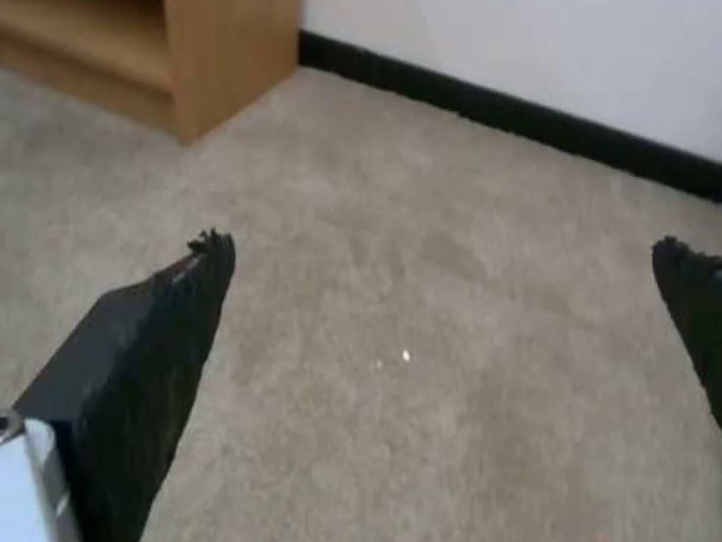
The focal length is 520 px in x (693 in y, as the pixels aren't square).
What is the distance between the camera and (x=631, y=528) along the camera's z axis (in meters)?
0.391

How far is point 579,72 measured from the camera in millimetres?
781

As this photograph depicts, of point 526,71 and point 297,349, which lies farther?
point 526,71

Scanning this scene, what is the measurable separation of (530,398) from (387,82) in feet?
1.878

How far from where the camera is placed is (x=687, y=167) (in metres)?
0.764

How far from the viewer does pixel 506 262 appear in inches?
24.18

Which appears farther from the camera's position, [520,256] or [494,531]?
[520,256]

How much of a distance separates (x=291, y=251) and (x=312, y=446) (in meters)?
0.211

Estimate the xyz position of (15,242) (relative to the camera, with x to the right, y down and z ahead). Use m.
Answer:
(-0.357, -0.023, 0.564)

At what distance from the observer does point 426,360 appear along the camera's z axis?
1.632ft

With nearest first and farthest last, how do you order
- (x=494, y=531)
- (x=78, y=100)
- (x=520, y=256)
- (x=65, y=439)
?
(x=65, y=439) → (x=494, y=531) → (x=520, y=256) → (x=78, y=100)

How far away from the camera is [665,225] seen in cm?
70.6

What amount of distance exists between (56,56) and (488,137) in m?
0.657

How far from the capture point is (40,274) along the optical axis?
21.07 inches

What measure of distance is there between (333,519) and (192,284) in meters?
0.306

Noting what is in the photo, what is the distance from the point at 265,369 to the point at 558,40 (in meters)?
0.598

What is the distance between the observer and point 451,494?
0.402m

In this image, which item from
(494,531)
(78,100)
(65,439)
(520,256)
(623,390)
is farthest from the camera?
(78,100)

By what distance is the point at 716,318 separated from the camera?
96mm

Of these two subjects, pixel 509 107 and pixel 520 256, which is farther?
pixel 509 107

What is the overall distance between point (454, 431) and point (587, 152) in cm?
54.0

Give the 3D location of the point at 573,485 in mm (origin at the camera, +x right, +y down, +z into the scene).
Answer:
(175, 133, 414)

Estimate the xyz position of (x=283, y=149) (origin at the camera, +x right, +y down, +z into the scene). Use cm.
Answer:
(-10.9, -13.2, 75.4)
